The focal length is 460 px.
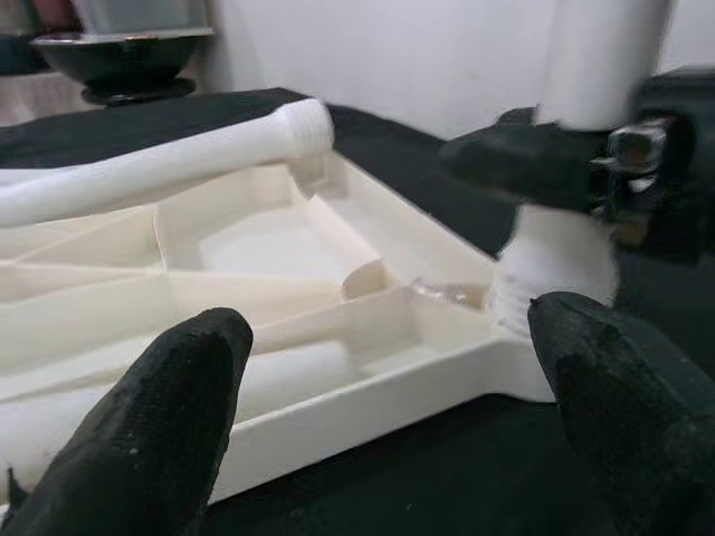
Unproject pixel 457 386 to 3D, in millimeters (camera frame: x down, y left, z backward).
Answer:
(54, -43, -210)

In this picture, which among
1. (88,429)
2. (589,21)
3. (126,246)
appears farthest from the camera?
(126,246)

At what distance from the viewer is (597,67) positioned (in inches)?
6.02

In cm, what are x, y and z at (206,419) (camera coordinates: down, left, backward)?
(2.5, 2.6, -7.6)

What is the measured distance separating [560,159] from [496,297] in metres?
0.082

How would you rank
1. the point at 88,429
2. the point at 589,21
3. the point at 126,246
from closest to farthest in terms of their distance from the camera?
the point at 88,429
the point at 589,21
the point at 126,246

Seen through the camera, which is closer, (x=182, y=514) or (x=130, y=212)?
(x=182, y=514)

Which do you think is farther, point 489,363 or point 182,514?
point 489,363

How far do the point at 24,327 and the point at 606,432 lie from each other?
26.9cm

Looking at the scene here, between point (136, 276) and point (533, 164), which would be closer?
point (533, 164)

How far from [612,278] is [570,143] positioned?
0.073 m

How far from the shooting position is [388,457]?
197 mm

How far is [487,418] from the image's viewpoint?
0.215 metres

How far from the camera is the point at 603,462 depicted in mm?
73

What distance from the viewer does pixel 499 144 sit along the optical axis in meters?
0.162

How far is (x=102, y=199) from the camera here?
35.0cm

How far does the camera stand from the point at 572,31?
156 mm

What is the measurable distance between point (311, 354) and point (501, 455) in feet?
0.307

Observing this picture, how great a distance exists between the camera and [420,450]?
20.0 centimetres

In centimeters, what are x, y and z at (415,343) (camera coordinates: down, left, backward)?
(4.1, -2.8, -25.1)

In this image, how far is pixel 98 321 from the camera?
0.800 feet

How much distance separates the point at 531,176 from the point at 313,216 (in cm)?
23.0
